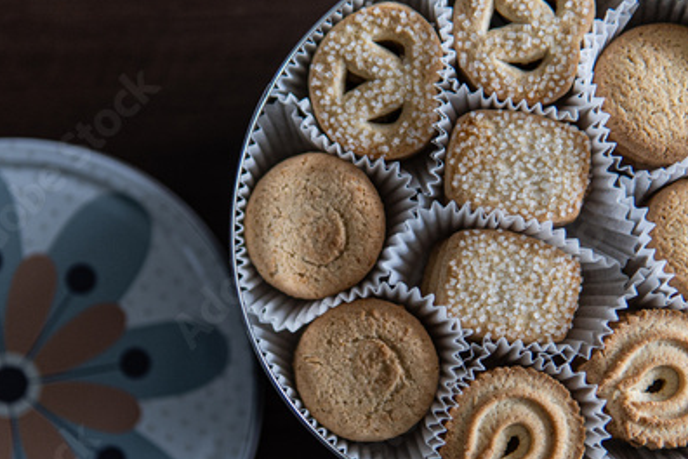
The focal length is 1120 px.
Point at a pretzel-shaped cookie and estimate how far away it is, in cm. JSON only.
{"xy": [377, 80], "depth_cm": 35.0}
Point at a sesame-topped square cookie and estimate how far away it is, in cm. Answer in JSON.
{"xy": [518, 164], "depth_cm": 34.7}
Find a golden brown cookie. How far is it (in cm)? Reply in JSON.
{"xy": [504, 286], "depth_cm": 34.8}
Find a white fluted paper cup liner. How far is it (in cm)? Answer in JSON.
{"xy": [591, 265], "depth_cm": 35.7}
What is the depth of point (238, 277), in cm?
34.6
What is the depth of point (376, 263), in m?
0.350
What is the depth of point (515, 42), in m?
0.349
